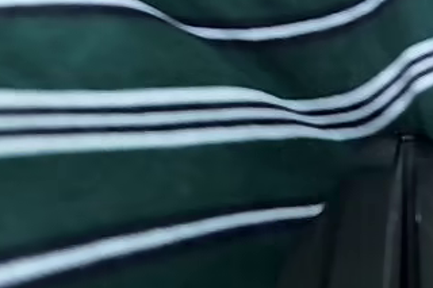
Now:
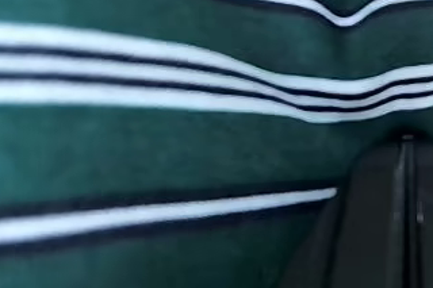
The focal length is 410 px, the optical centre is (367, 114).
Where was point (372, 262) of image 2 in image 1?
on the gripper
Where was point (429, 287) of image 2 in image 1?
on the gripper
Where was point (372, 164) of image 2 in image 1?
on the gripper
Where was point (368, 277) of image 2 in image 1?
on the gripper
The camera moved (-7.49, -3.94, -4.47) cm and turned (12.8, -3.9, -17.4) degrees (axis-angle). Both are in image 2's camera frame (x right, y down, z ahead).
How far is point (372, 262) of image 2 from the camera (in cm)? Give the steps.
Match in image 1: it moves with the camera, so can't triangulate
Depth ≈ 6.0 cm
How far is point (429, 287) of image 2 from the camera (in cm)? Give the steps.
Match in image 1: it moves with the camera, so can't triangulate
Depth ≈ 5.7 cm
